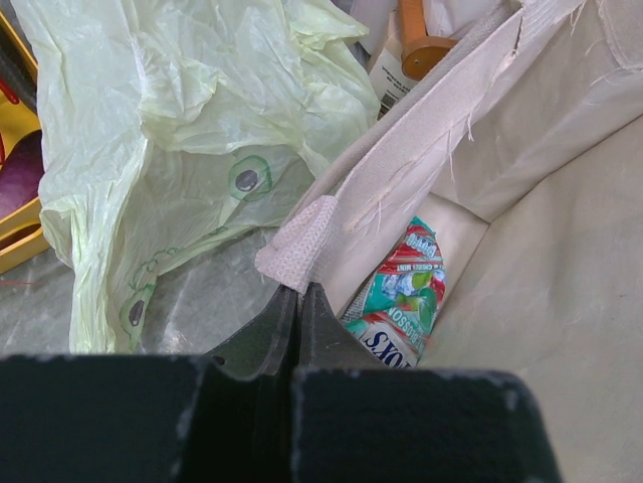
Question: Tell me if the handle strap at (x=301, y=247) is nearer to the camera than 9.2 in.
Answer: Yes

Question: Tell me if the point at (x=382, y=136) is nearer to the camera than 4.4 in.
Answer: No

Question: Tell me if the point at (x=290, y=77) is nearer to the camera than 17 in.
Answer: Yes

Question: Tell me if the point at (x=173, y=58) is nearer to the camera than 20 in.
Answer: Yes

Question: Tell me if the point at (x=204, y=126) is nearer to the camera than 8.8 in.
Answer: No

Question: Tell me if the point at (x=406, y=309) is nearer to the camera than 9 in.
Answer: No

